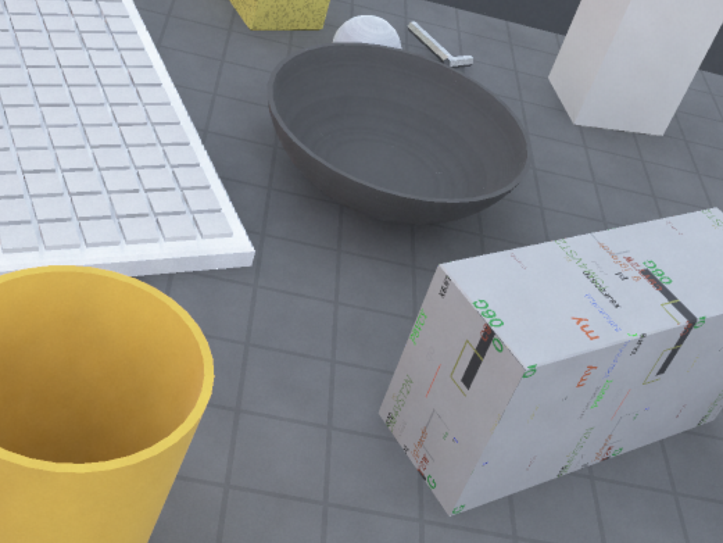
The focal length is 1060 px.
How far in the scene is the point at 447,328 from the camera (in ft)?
1.415

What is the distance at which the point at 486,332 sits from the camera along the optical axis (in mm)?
411

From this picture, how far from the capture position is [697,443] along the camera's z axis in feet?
1.735

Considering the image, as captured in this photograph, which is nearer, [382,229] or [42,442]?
[42,442]

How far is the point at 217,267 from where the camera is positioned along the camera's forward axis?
52.9cm

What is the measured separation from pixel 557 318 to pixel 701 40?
365 mm

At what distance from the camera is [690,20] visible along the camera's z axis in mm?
695

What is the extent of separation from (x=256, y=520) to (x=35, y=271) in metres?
0.147

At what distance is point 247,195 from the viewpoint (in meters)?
0.585

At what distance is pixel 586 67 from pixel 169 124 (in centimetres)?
29.9

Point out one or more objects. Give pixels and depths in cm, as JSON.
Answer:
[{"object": "box", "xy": [579, 352], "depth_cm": 41.0}, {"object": "cup", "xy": [67, 403], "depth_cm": 37.5}, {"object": "hex key", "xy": [439, 49], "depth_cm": 75.9}, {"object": "keyboard", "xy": [64, 111], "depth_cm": 57.0}]

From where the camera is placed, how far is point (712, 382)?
506 millimetres

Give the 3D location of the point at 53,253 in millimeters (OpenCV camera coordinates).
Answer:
(-143, -8, 491)

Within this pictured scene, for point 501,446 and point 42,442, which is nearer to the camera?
point 42,442

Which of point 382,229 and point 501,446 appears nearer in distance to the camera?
point 501,446

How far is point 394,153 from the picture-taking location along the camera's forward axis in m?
0.647

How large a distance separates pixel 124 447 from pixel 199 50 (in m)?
0.369

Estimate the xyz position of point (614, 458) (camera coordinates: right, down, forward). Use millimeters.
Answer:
(120, 89, 506)
